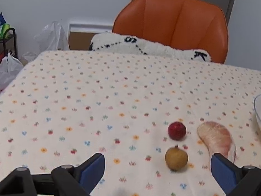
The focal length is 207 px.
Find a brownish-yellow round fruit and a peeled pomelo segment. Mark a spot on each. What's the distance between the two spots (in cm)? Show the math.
Brownish-yellow round fruit: at (176, 158), depth ~ 22.3 cm
Peeled pomelo segment: at (216, 140), depth ~ 26.5 cm
Offset in the image plane ~ 5.9 cm
Depth offset = 26.5 - 22.3 = 4.2 cm
Distance = sqrt(offset in the image plane**2 + depth offset**2) = sqrt(5.9**2 + 4.2**2) = 7.2 cm
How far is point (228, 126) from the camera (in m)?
0.324
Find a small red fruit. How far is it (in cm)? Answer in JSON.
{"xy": [177, 130], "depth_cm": 26.8}
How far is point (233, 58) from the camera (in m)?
1.658
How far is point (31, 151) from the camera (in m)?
0.206
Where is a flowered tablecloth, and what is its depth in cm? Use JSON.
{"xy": [78, 111], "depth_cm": 28.6}
